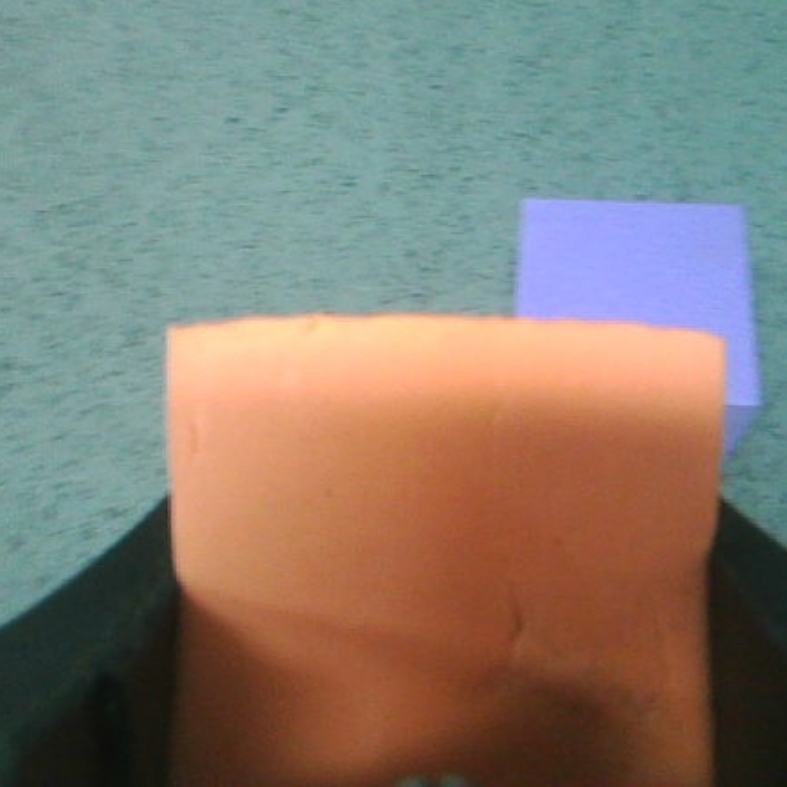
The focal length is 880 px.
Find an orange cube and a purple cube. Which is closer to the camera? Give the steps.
Orange cube: at (442, 497), depth ≈ 8.4 cm
Purple cube: at (638, 296), depth ≈ 23.2 cm
Depths: 8.4 < 23.2
Closer: orange cube
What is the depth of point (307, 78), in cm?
36.5
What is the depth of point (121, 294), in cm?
31.5
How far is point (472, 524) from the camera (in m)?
0.085
